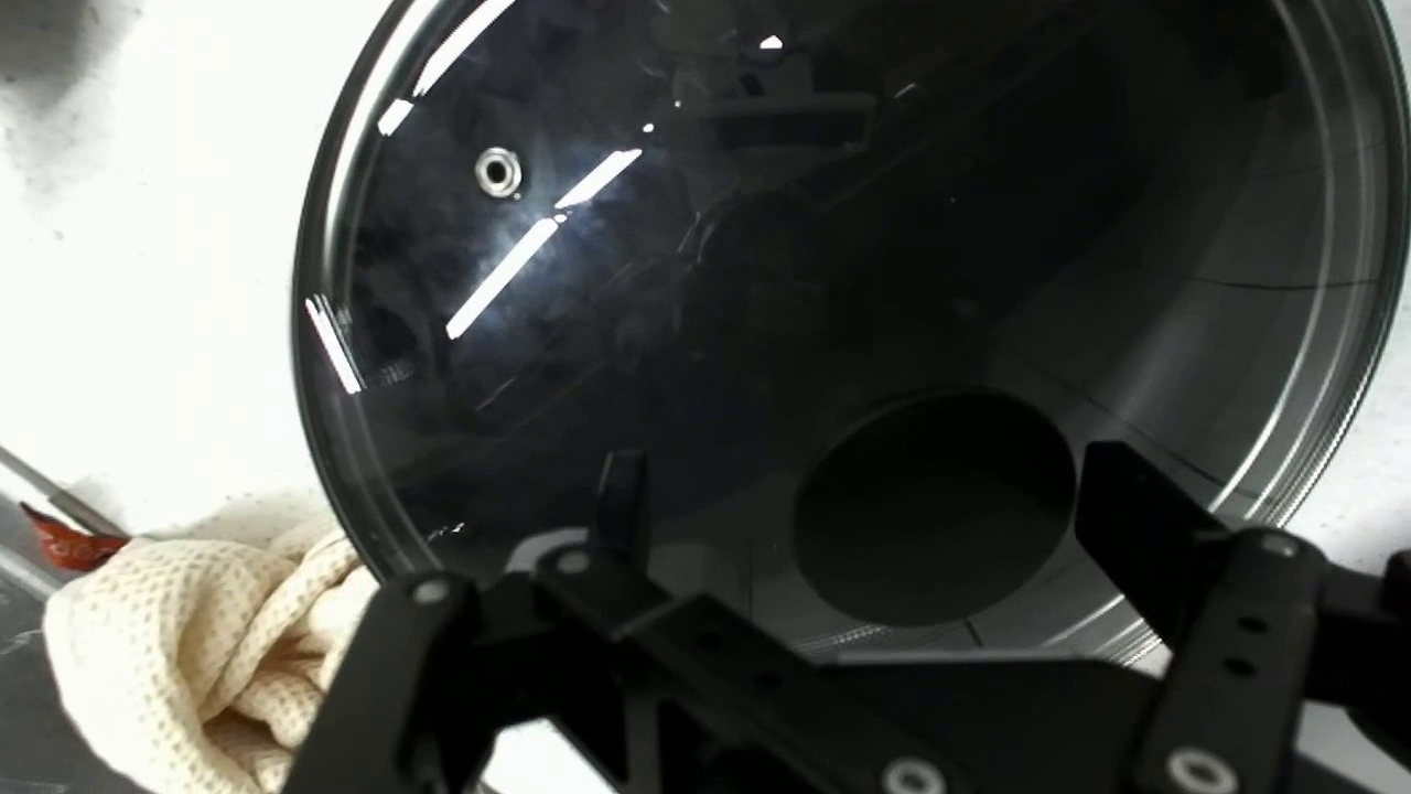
estimated width of the round black lid knob located at column 935, row 506: 0.06 m.
